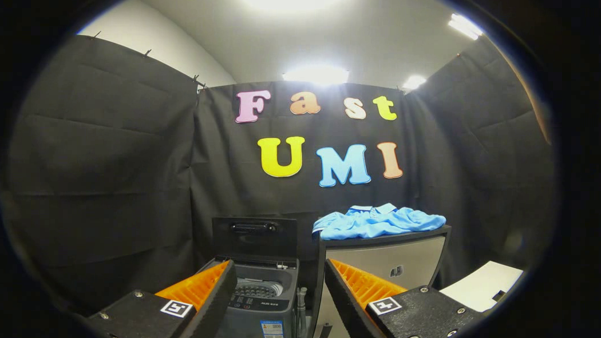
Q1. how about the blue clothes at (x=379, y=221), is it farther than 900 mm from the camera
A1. Nope.

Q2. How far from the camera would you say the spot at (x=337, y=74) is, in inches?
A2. Approx. 99.6 in.

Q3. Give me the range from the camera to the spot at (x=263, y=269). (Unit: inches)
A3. Approx. 24.3 in.

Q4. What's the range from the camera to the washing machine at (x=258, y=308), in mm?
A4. Approx. 368 mm.

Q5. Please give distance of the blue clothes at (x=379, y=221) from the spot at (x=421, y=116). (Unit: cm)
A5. Approx. 133.1 cm.

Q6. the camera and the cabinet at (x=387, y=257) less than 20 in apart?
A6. Yep.

